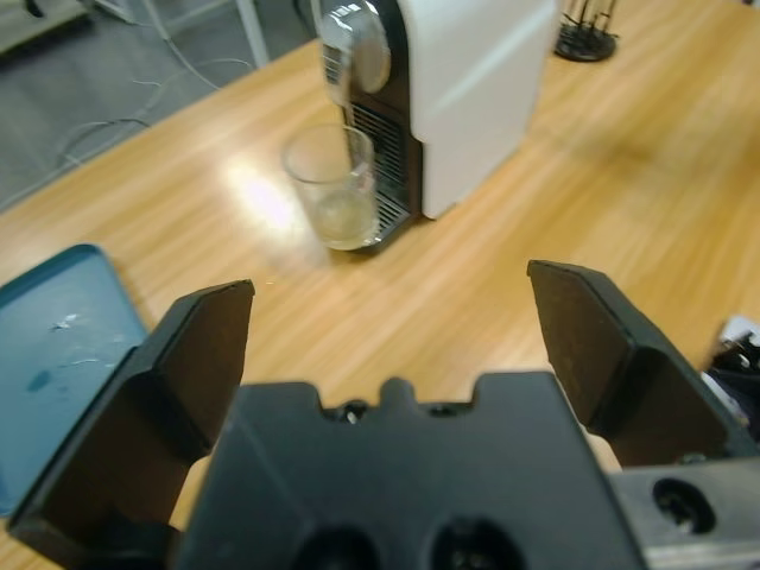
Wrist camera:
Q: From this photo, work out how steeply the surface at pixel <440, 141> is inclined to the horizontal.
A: 89°
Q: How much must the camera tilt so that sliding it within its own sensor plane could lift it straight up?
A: 57°
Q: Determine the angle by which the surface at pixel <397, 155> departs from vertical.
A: 3°
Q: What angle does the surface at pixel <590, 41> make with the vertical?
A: 84°
